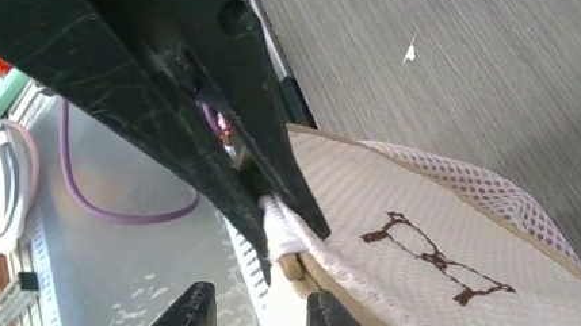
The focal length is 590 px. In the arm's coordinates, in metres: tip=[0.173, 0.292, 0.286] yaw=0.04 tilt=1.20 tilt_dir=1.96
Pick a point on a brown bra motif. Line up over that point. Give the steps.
Brown bra motif: pixel (432, 257)
Going straight down, the gripper lands at: (571, 318)
Error right in the picture ≈ 0.014 m, after correcting for the viewing angle (in raw pixels, the point is left of the landing spot)
Error up in the picture ≈ 0.015 m
Picture right, in the arm's axes = (cos(yaw), sin(yaw)) = (cos(0.04), sin(0.04)) = (0.999, 0.040)
Picture up, in the arm's axes = (-sin(yaw), cos(yaw)) = (-0.040, 0.999)
Move = error right * picture right + error up * picture up = 0.014 * (0.999, 0.040) + 0.015 * (-0.040, 0.999) = (0.013, 0.016) m
Target = tip + move = (0.173, 0.292) + (0.013, 0.016) = (0.186, 0.308) m
Length of the move = sqrt(0.013^2 + 0.016^2) = 0.021 m
Lined up before moving (within 0.02 m)? 0.021 >= 0.02, so no
